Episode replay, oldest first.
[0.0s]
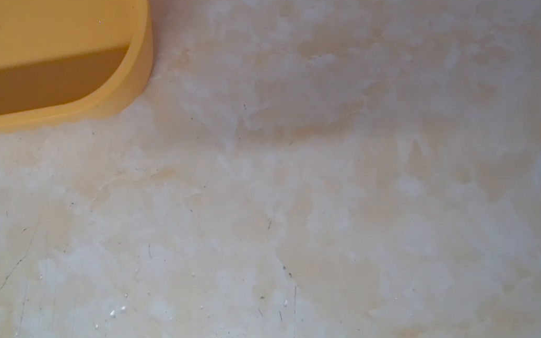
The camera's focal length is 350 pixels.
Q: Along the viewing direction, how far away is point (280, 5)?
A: The distance from the camera to point (280, 5) is 24.7 centimeters.
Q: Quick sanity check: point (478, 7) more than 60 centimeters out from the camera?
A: No
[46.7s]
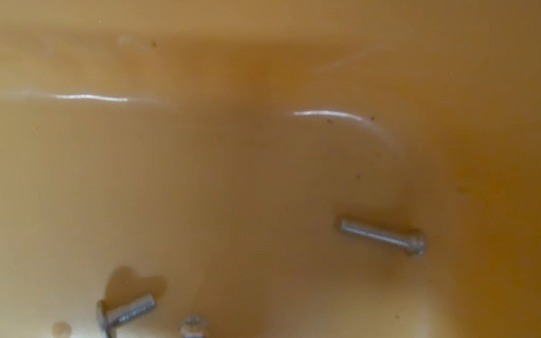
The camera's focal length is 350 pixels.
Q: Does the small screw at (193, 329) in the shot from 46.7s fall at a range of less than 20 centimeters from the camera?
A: Yes
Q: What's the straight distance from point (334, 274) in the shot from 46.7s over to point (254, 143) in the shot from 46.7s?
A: The Euclidean distance from point (334, 274) in the shot from 46.7s to point (254, 143) in the shot from 46.7s measures 4.3 centimeters.
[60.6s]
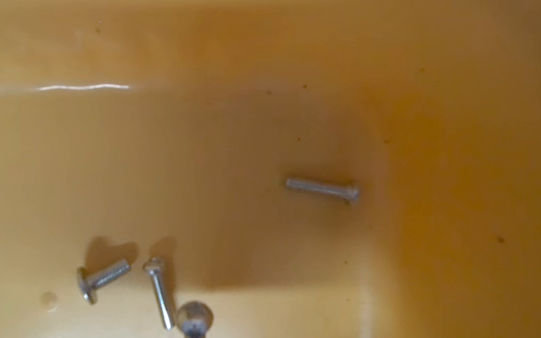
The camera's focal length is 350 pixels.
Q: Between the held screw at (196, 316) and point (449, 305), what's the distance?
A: A straight line from the held screw at (196, 316) to point (449, 305) would be 7.1 centimeters long.
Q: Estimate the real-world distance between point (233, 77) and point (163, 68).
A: In the real scene, point (233, 77) and point (163, 68) are separated by 2.1 centimeters, point to point.
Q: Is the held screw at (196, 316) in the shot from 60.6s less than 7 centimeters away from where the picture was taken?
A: No
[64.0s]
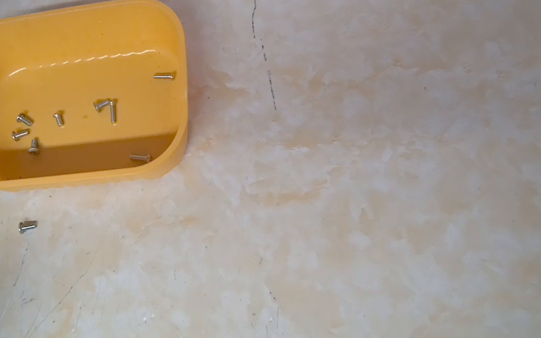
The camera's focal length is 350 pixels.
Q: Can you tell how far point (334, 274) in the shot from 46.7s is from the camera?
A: The z-distance from the camera to point (334, 274) in the shot from 46.7s is 10.8 centimeters.
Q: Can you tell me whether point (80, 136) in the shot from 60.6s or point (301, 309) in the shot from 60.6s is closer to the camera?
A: Out of point (80, 136) in the shot from 60.6s and point (301, 309) in the shot from 60.6s, closest to the camera is point (80, 136) in the shot from 60.6s.
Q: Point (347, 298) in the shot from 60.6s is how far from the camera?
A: The camera sees point (347, 298) in the shot from 60.6s at a depth of 12.5 centimeters.
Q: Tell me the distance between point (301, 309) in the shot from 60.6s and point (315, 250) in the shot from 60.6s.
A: The direct distance between point (301, 309) in the shot from 60.6s and point (315, 250) in the shot from 60.6s works out to 1.9 centimeters.
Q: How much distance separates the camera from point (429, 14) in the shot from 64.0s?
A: Point (429, 14) in the shot from 64.0s lies at roughly 41.2 centimeters from the camera.
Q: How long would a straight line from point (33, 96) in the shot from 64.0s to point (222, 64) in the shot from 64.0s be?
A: From point (33, 96) in the shot from 64.0s to point (222, 64) in the shot from 64.0s it is 21.8 centimeters.
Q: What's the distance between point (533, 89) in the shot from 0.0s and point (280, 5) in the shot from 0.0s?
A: The straight-line distance between point (533, 89) in the shot from 0.0s and point (280, 5) in the shot from 0.0s is 16.4 centimeters.
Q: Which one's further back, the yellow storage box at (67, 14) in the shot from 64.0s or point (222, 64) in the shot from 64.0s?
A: Measured from the camera, the farther of the yellow storage box at (67, 14) in the shot from 64.0s and point (222, 64) in the shot from 64.0s is point (222, 64) in the shot from 64.0s.
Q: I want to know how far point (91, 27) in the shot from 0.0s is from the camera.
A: Point (91, 27) in the shot from 0.0s is at a depth of 22.6 centimeters.
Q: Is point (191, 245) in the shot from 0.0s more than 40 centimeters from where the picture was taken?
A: No
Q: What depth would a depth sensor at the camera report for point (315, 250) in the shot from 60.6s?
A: The distance between the lens and point (315, 250) in the shot from 60.6s is 12.1 centimeters.
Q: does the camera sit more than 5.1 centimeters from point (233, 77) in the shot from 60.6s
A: Yes
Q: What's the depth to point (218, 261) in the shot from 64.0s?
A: The range from the camera to point (218, 261) in the shot from 64.0s is 32.8 centimeters.
